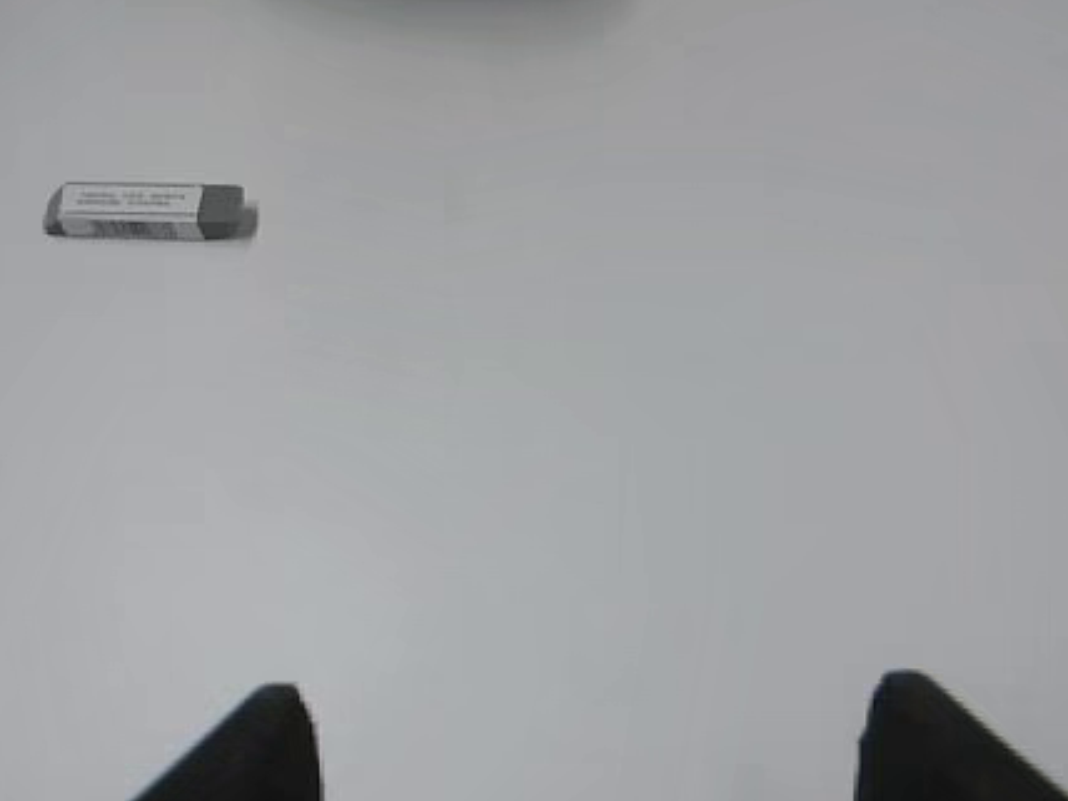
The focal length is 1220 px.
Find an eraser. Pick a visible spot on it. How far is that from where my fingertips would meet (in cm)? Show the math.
Where the fingertips would meet: at (597, 774), depth: about 12.1 cm
Eraser: at (150, 210), depth: about 38.9 cm
Ahead = object depth - fingertip depth = 38.9 - 12.1 = 26.8 cm
Right of the fingertips: about -14.3 cm
Down from the fingertips: about -12.2 cm
Distance = sqrt(ahead^2 + right^2 + down^2) = sqrt(26.8^2 + (-14.3)^2 + (-12.2)^2) = 32.7 cm
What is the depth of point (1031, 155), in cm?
41.0
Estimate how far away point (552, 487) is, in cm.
35.6
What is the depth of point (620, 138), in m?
0.414
